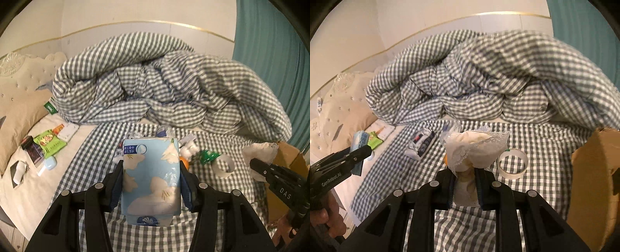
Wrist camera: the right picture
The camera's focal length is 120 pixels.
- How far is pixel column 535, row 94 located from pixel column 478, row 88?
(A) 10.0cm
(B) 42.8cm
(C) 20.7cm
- (C)
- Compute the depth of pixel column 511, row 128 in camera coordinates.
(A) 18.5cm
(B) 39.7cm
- (B)
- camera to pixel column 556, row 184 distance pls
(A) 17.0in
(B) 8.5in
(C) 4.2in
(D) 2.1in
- (B)
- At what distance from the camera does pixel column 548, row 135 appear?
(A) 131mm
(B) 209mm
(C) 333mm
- (C)
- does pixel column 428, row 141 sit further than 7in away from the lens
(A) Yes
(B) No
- (A)
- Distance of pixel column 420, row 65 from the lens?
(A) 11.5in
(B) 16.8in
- (B)
